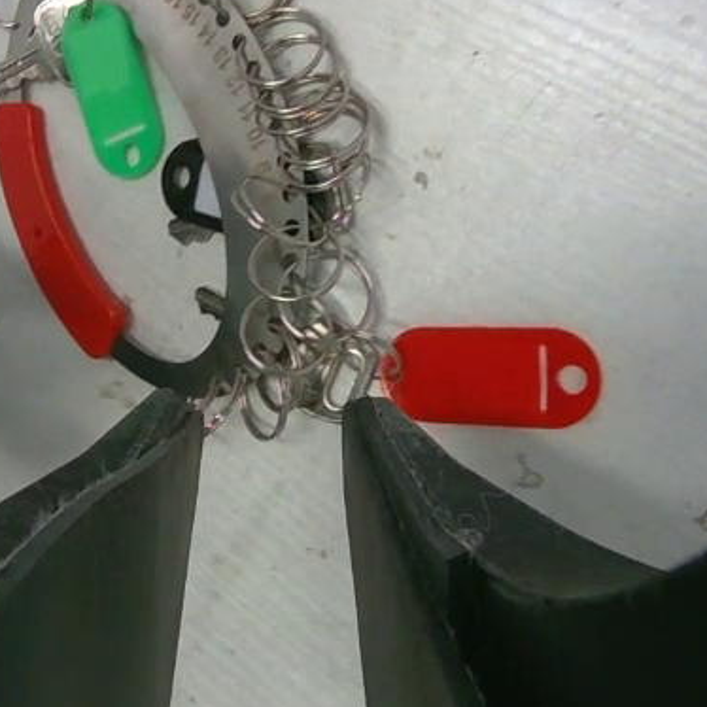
Can you estimate how long the green key at <104, 61> is?
4.9 cm.

Give the depth of the green key at <104, 61> relative to the camera.
22.4 cm.

is the red key at <488, 375> thinner than 1 cm across
(yes/no)
No.

Can you tell how far the red key at <488, 375> is from the camera?
18.5 cm.

wondering how long the red key at <488, 375> is
4.9 cm.

How far is the green key at <104, 61> away from the red key at <488, 375>?
13.2 cm.

